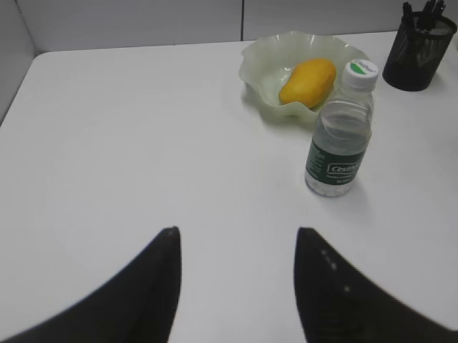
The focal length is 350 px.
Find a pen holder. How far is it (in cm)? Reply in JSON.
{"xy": [417, 53], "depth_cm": 54.3}
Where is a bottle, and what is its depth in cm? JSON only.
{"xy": [340, 138], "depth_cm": 36.5}
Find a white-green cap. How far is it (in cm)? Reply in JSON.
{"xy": [360, 74], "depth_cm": 32.1}
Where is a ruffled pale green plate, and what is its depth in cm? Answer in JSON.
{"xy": [270, 58], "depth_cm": 60.6}
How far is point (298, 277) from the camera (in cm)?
11.2
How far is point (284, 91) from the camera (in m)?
0.528
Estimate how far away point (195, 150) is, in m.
0.487
